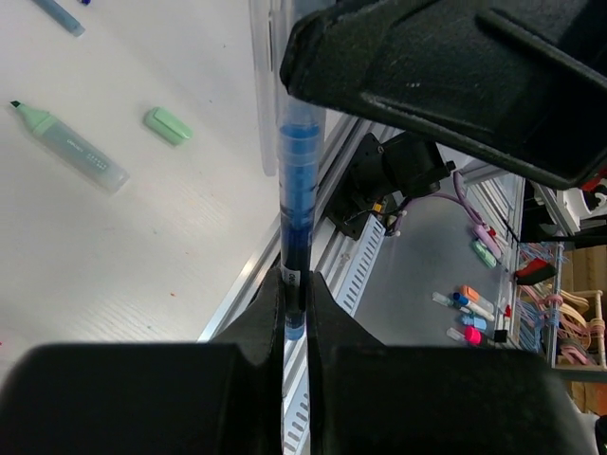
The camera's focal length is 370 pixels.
Tell me which of the slim dark-blue stick pen and the grey-green marker is more distant from the lens. Use a full sentence. Between the slim dark-blue stick pen and the grey-green marker, the one lying at greater depth is the grey-green marker.
To pick up the mint green cap, how wide is it across? Use a full sentence. Width-wise, the mint green cap comes in at 24 millimeters.
How wide is the grey-green marker, so I know how far to open the claw? Use a full sentence. Measured across, the grey-green marker comes to 25 millimeters.
What's the range from the camera to the mint green cap? Use a full sentence. The mint green cap lies at roughly 375 millimeters from the camera.
i need the depth for the desk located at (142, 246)
Use a full sentence. The desk sits 346 millimeters from the camera.
